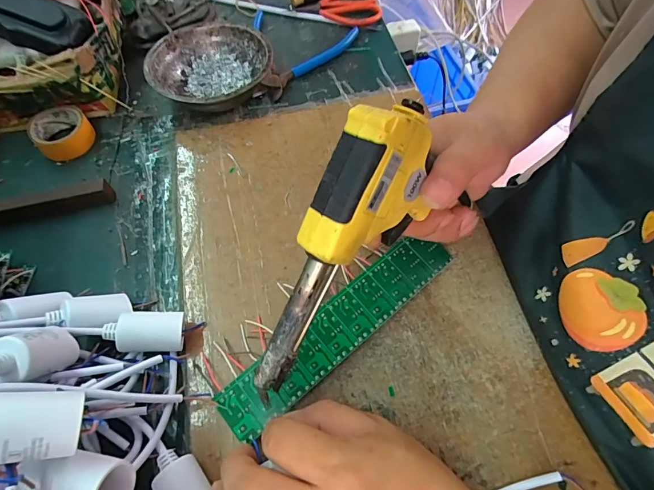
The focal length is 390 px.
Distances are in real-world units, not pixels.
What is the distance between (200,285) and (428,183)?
0.648ft

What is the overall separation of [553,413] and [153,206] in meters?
0.362

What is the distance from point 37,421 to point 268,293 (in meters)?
0.173

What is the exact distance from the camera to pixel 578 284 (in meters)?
0.253

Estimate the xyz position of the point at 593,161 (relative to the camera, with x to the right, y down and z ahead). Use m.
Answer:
(0.169, -0.053, 0.254)

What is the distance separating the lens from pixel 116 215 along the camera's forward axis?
14.05 inches

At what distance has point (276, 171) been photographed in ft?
1.230

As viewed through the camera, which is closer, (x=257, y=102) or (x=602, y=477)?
(x=602, y=477)

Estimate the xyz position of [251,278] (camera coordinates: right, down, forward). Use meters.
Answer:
(-0.062, 0.028, 0.319)

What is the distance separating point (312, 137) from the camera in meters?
0.391

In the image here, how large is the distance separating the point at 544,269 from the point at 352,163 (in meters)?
0.177

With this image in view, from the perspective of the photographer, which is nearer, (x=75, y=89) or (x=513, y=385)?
(x=513, y=385)

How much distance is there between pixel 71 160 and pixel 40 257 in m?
0.109

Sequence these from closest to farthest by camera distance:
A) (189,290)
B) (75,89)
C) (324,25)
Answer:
(189,290) < (75,89) < (324,25)

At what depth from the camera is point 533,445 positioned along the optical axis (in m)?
0.259

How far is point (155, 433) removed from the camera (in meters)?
0.251

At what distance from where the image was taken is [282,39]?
1.560ft

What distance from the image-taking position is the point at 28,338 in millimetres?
217

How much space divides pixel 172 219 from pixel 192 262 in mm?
53

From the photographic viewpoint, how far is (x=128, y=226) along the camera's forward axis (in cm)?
35.1

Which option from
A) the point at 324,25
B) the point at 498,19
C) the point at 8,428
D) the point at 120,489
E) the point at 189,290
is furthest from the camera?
the point at 498,19

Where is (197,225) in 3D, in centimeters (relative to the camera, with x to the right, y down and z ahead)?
(-11.5, -1.7, 34.4)
